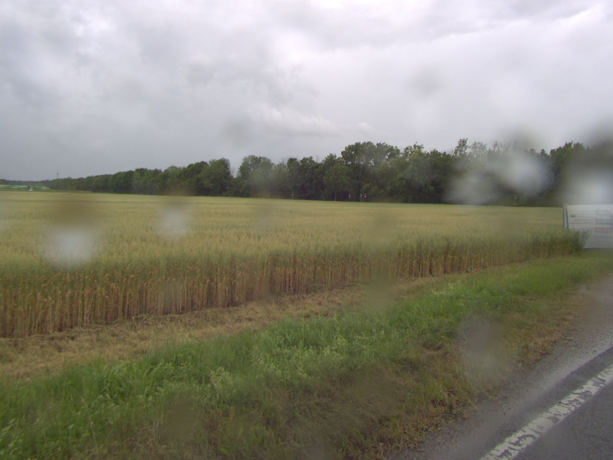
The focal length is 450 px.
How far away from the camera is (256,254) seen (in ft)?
26.4

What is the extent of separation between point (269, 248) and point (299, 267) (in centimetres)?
74

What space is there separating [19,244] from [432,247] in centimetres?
885

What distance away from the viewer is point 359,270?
394 inches

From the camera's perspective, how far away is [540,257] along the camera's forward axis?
15461 millimetres

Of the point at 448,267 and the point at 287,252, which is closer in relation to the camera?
the point at 287,252

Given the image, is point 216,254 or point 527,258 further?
point 527,258

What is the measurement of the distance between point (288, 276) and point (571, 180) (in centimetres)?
8572

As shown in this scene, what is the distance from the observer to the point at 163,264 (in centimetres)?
709

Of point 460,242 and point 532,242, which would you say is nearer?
point 460,242

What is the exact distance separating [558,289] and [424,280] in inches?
97.7

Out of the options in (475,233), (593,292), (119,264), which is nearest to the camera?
(119,264)

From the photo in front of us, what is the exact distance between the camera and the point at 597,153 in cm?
7994

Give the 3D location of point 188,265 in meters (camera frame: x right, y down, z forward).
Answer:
(-1.95, 0.56, 7.42)

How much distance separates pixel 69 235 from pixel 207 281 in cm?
336

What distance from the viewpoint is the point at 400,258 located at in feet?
35.8

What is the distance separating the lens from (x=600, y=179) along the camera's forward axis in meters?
78.2

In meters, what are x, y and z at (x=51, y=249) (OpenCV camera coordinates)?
(-3.94, 0.30, 6.86)

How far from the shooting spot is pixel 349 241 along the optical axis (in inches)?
392

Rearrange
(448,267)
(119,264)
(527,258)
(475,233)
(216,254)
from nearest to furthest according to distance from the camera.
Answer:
(119,264) → (216,254) → (448,267) → (475,233) → (527,258)

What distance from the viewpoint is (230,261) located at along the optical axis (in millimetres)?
8311

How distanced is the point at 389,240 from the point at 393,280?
0.98 metres

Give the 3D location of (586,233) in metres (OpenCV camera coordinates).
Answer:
(11.22, 0.12, 18.81)
